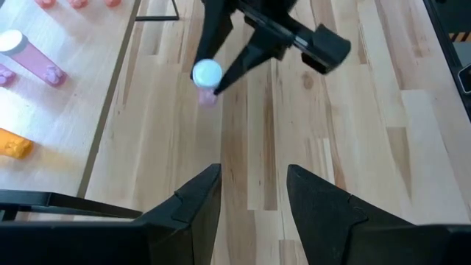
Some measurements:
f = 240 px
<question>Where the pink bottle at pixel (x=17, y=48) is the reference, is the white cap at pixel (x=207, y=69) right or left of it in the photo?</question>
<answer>right</answer>
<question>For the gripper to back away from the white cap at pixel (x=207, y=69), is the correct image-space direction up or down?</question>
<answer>down</answer>
